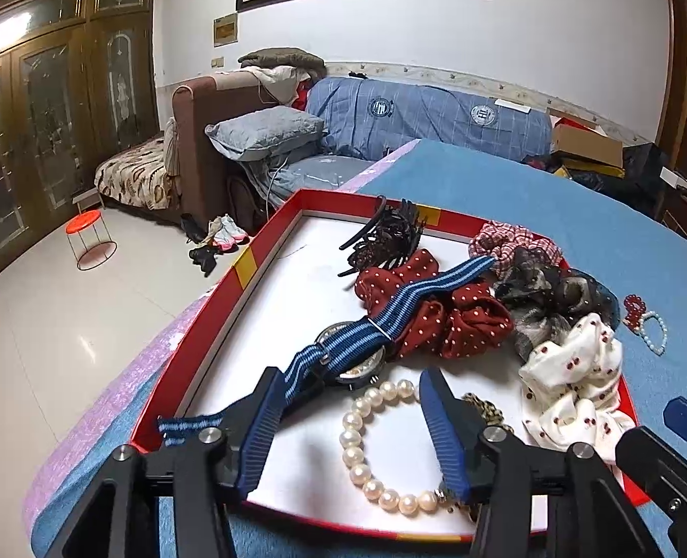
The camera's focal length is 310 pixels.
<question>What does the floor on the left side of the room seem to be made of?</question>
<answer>Glossy tiles</answer>
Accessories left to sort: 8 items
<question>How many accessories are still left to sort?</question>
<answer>There are 8 items left to sort.</answer>
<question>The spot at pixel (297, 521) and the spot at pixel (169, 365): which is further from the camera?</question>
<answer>the spot at pixel (169, 365)</answer>
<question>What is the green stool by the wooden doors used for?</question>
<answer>The stool is orange-red, not green; it looks like a seat.</answer>
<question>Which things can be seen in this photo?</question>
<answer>There are scrunchies, a striped-strap watch, a beaded bracelet, a tray, a sofa with a pillow, a stool, shoes and a cardboard box.</answer>
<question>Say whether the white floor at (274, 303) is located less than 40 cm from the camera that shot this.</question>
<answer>yes</answer>
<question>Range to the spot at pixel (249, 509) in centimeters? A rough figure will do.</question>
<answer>11 cm</answer>
